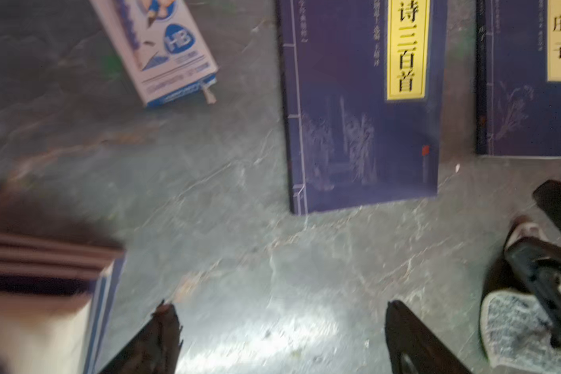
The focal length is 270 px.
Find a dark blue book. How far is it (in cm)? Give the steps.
Location: (361, 5)
Endpoints: (282, 81), (443, 75)
Size in pixels = √((443 - 282)² + (81 - 75)²) = 161 px
Physical size ≈ 13.0 cm
Distance = focal length × physical size / size in pixels = 270 × 13.0 / 161 = 21.8 cm
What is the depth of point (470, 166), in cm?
28.2
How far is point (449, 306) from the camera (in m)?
0.269
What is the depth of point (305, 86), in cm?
20.2
